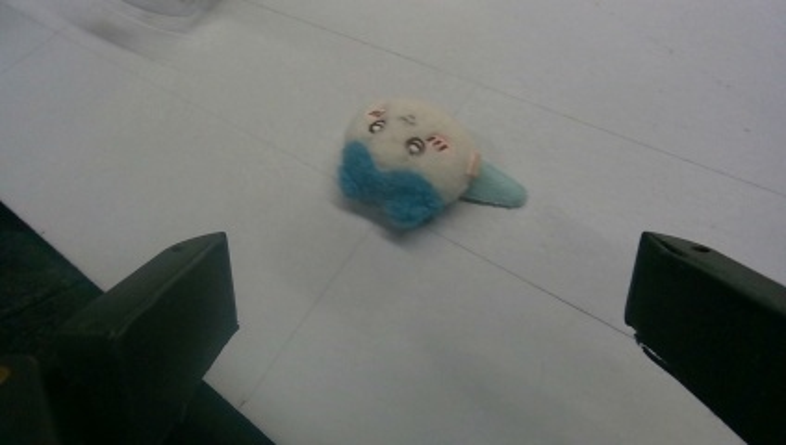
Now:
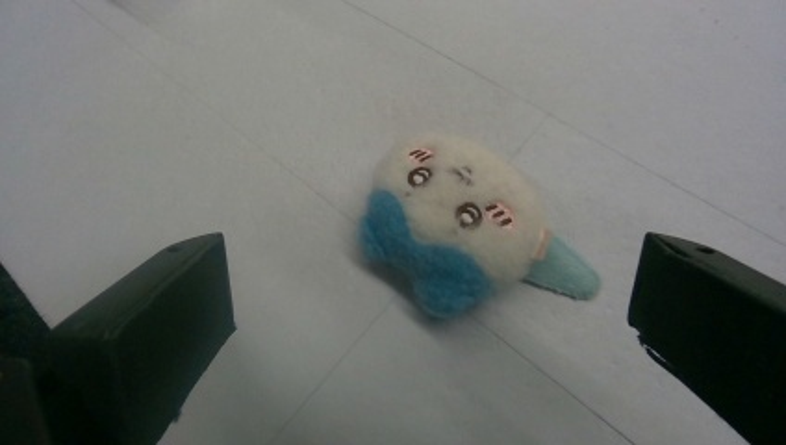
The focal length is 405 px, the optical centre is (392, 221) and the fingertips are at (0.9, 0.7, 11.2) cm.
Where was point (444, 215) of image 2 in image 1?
[397, 148]
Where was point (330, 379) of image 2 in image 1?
[322, 300]
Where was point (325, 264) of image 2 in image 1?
[315, 211]
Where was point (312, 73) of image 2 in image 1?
[291, 78]
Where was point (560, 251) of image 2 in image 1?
[493, 173]
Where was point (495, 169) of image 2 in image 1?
[432, 113]
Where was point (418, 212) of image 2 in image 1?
[378, 148]
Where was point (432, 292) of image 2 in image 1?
[396, 206]
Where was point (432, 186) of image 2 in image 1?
[387, 130]
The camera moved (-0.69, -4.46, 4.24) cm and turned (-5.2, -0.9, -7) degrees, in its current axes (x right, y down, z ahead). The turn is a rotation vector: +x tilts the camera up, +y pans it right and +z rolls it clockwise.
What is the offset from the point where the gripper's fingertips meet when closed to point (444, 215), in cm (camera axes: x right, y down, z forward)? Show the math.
Match in image 1: (397, 148)
Lens distortion: small
Corrected for the turn = (397, 148) rotated by (5.2, 0.9, 7) degrees = (415, 111)
Disparity in y = 111 − 215 = -104 px
Pixels from centre = 111 − 221 = -110 px
Depth = (focal length × move down − pixels from centre × move ahead) ÷ disparity = (405 × (-4.46) − (-110) × 4.24) ÷ (-104) = (-1806.3 − (-466.4)) ÷ (-104) = -1339.9 ÷ (-104) = 12.9 cm
Right of the camera = (x − centre x) × depth ÷ focal length = (444 − 392) × 12.9 ÷ 405 = 1.7 cm
Down from the camera = (y − centre y) × depth ÷ focal length = (215 − 221) × 12.9 ÷ 405 = -0.2 cm
From the fingertips = (right, down, depth) − fingertips = (1.7, -0.2, 12.9) − (0.9, 0.7, 11.2) = (0.8, -0.9, 1.7) cm
Between the fingers? no
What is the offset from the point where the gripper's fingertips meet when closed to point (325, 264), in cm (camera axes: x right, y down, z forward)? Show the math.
Match in image 1: (315, 211)
Lens distortion: small
Corrected for the turn = (315, 211) rotated by (5.2, 0.9, 7) degrees = (325, 165)
Disparity in y = 165 − 264 = -99 px
Pixels from centre = 165 − 221 = -56 px
Depth = (focal length × move down − pixels from centre × move ahead) ÷ disparity = (405 × (-4.46) − (-56) × 4.24) ÷ (-99) = (-1806.3 − (-237.44)) ÷ (-99) = -1568.86 ÷ (-99) = 15.8 cm
Right of the camera = (x − centre x) × depth ÷ focal length = (325 − 392) × 15.8 ÷ 405 = -2.6 cm
Down from the camera = (y − centre y) × depth ÷ focal length = (264 − 221) × 15.8 ÷ 405 = 1.7 cm
From the fingertips = (right, down, depth) − fingertips = (-2.6, 1.7, 15.8) − (0.9, 0.7, 11.2) = (-3.5, 1.0, 4.6) cm
Between the fingers? no
